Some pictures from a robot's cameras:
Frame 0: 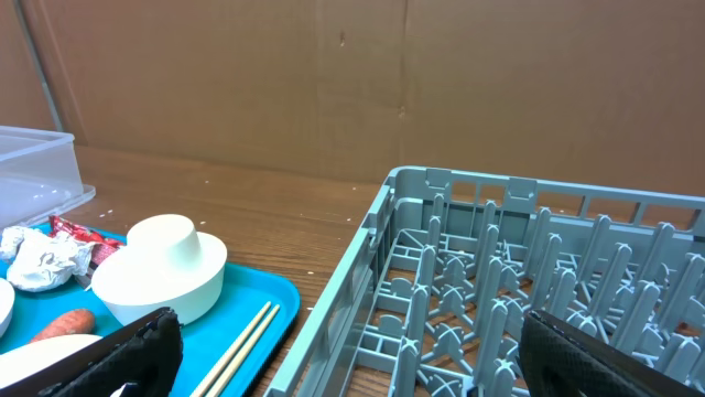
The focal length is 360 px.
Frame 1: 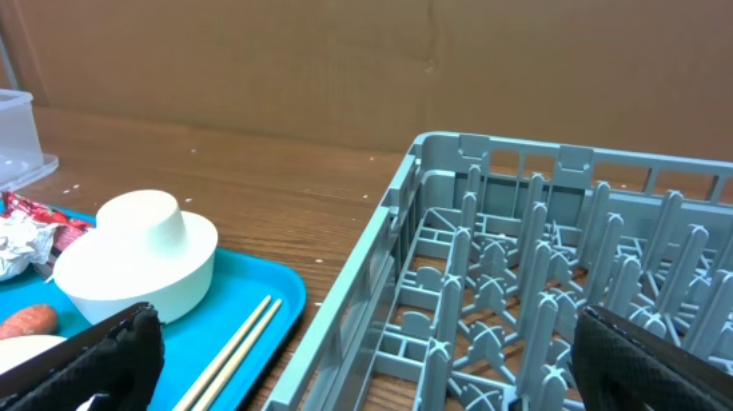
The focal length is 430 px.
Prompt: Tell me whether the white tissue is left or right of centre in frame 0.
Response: Left.

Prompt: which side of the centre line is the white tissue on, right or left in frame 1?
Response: Left.

